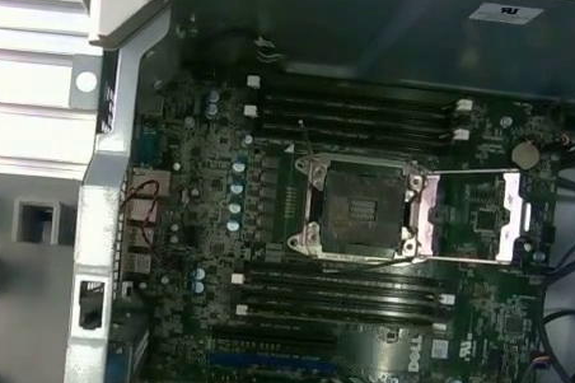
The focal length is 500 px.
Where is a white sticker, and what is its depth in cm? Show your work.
Pixel: (496, 13)
Edge pixels: (475, 10), (536, 17)
Span in pixels = sqrt((536 - 475)^2 + (17 - 10)^2) = 61 px
Actual span: about 3.2 cm
Distance from the camera = focal length * actual span / span in pixels = 500 * 3.2 / 61 = 26.2 cm
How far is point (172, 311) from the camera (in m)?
0.362
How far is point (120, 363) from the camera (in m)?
0.250
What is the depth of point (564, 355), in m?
0.386
